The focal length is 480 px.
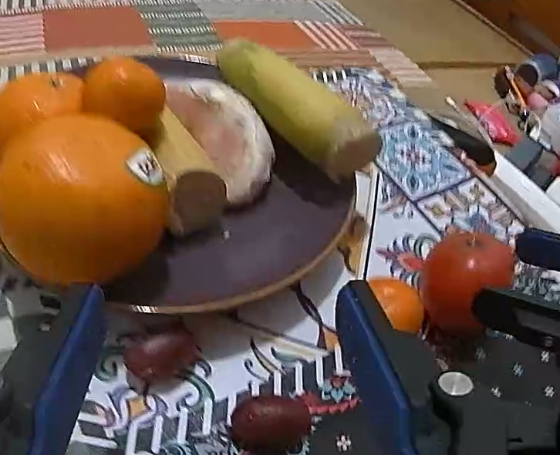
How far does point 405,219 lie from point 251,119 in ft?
0.352

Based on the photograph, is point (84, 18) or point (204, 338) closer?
point (204, 338)

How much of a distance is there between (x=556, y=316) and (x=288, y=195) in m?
0.146

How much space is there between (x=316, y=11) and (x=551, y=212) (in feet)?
2.244

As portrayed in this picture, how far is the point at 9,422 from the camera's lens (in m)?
0.066

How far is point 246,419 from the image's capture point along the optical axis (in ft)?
0.526

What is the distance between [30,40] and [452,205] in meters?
0.696

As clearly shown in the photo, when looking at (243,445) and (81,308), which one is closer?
(81,308)

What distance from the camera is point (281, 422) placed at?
160 mm

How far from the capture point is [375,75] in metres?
0.392

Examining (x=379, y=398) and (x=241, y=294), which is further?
(x=241, y=294)

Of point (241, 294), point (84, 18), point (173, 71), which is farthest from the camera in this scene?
point (84, 18)

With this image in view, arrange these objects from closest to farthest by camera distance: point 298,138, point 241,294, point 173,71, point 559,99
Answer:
point 241,294, point 298,138, point 173,71, point 559,99

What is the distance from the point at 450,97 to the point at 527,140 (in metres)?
0.229

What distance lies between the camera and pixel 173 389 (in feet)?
0.572

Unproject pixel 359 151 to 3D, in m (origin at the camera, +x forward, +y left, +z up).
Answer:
(0.228, -0.039, 0.036)

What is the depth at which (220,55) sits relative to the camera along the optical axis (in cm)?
27.4

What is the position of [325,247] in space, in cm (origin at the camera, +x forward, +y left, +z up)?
(20.8, -2.0, -0.9)

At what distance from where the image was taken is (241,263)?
207 mm

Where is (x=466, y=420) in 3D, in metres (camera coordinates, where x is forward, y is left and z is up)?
(0.070, -0.031, -0.033)

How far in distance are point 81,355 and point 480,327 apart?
0.575 feet

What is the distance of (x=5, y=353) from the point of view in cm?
16.4

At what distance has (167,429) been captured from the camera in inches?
6.39
